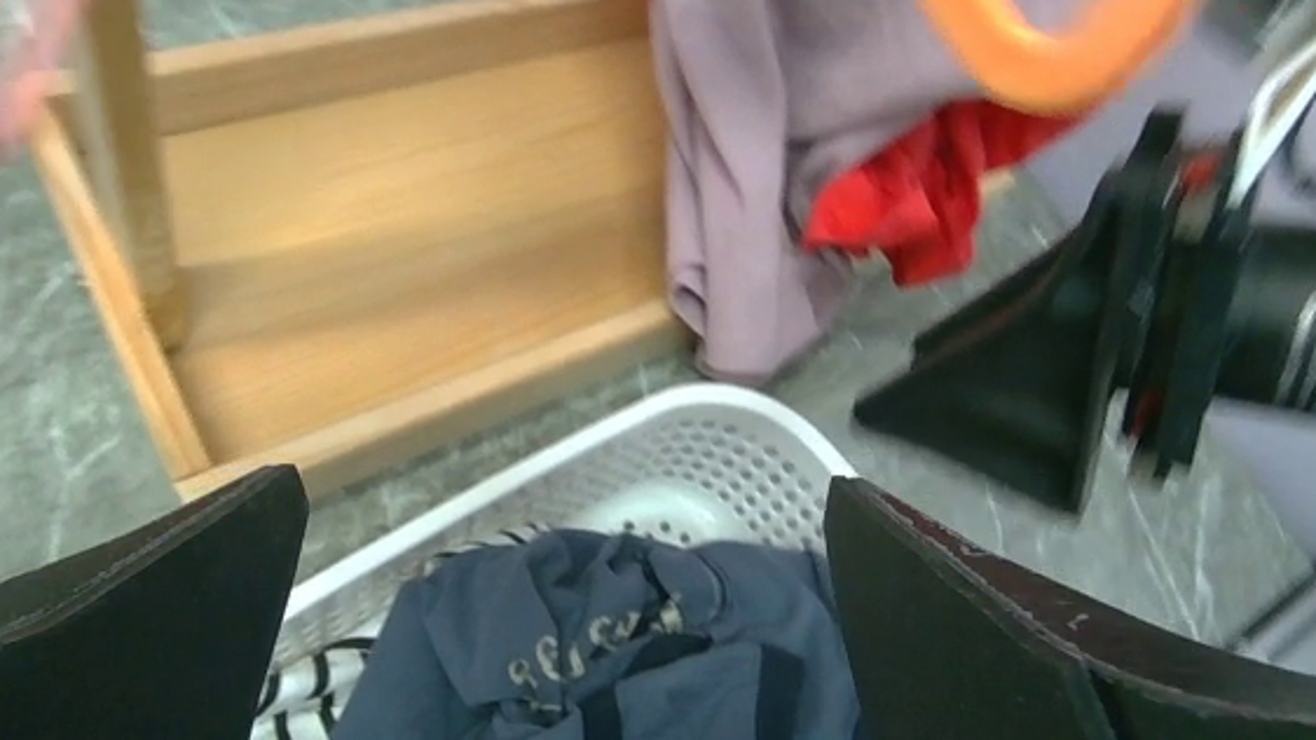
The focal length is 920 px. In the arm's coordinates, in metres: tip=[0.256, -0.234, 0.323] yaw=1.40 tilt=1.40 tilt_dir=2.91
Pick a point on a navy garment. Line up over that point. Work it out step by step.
Navy garment: at (588, 724)
Going straight down, the gripper lands at: (381, 711)
Offset right in the picture ≈ 0.069 m
Offset up in the picture ≈ -0.005 m
Picture right, in the arm's axes = (cos(yaw), sin(yaw)) = (cos(1.40), sin(1.40)) = (0.170, 0.985)
Picture up, in the arm's axes = (-sin(yaw), cos(yaw)) = (-0.985, 0.170)
Move = offset right × picture right + offset up × picture up = 0.069 × (0.170, 0.985) + (-0.005) × (-0.985, 0.170) = (0.017, 0.067) m
New position = tip + move = (0.256, -0.234) + (0.017, 0.067) = (0.273, -0.167) m
Length of the move = √(0.017² + 0.067²) = 0.069 m
Lined up to begin with (within 0.02 m)? 0.069 ≥ 0.02, so no
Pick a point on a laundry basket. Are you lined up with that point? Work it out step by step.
Laundry basket: at (698, 462)
Going straight down, the gripper lands at: (381, 711)
Offset right in the picture ≈ 0.155 m
Offset up in the picture ≈ 0.144 m
Picture right, in the arm's axes = (cos(yaw), sin(yaw)) = (cos(1.40), sin(1.40)) = (0.170, 0.985)
Picture up, in the arm's axes = (-sin(yaw), cos(yaw)) = (-0.985, 0.170)
Move = offset right × picture right + offset up × picture up = 0.155 × (0.170, 0.985) + 0.144 × (-0.985, 0.170) = (-0.115, 0.177) m
New position = tip + move = (0.256, -0.234) + (-0.115, 0.177) = (0.141, -0.057) m
Length of the move = √((-0.115)² + 0.177²) = 0.211 m
Lined up (within 0.02 m)? 0.211 ≥ 0.02, so no
